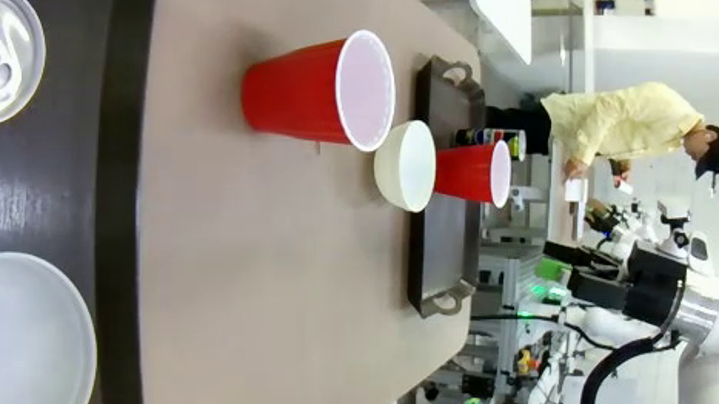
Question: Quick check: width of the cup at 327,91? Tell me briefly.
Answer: Looks like 7.9 centimetres.

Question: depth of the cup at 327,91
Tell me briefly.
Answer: About 40.0 centimetres from the camera.

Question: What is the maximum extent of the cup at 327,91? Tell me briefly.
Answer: It measures roughly 12.8 centimetres.

